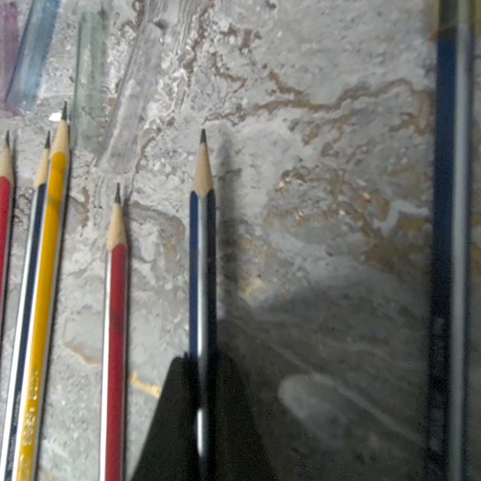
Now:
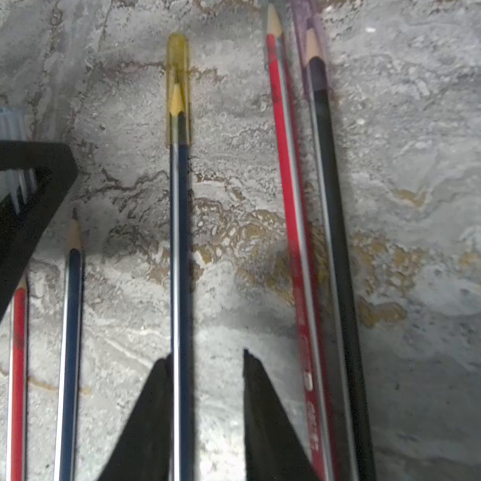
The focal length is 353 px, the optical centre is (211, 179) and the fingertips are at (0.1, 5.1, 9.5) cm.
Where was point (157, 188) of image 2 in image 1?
[387, 108]
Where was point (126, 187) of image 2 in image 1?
[319, 104]
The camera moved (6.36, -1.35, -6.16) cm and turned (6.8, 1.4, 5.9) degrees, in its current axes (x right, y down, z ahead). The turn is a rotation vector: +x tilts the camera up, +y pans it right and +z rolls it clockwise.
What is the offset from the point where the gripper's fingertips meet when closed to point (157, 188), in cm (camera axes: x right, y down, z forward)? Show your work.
Match in image 1: (387, 108)
Lens distortion: small
Corrected for the turn = (387, 108) rotated by (-6.8, -1.4, -5.9) degrees = (367, 135)
Disparity in x = 367 - 157 = 210 px
Pixels from centre = 367 - 211 = 156 px
Depth = (focal length * move right - pixels from centre * move ahead) / disparity = (353 * 6.36 - 156 * (-6.16)) / 210 = (2245.08 - (-960.96)) / 210 = 3206.04 / 210 = 15.3 cm
Right of the camera = (x - centre x) * depth / focal length = (157 - 211) * 15.3 / 353 = -2.3 cm
Down from the camera = (y - centre y) * depth / focal length = (188 - 179) * 15.3 / 353 = 0.4 cm
Offset = (right, down, depth) - fingertips = (-2.3, 0.4, 15.3) - (0.1, 5.1, 9.5) = (-2.4, -4.7, 5.8) cm
Is that point where the fingertips would close? no
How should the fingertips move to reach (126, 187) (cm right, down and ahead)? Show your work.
Match in image 1: (319, 104)
Lens distortion: small
Corrected for the turn = (319, 104) rotated by (-6.8, -1.4, -5.9) degrees = (302, 137)
Disparity in x = 302 - 126 = 176 px
Pixels from centre = 302 - 211 = 91 px
Depth = (focal length * move right - pixels from centre * move ahead) / disparity = (353 * 6.36 - 91 * (-6.16)) / 176 = (2245.08 - (-560.56)) / 176 = 2805.64 / 176 = 15.9 cm
Right of the camera = (x - centre x) * depth / focal length = (126 - 211) * 15.9 / 353 = -3.8 cm
Down from the camera = (y - centre y) * depth / focal length = (187 - 179) * 15.9 / 353 = 0.4 cm
Offset = (right, down, depth) - fingertips = (-3.8, 0.4, 15.9) - (0.1, 5.1, 9.5) = (-3.9, -4.7, 6.4) cm
Is that point where the fingertips would close? no
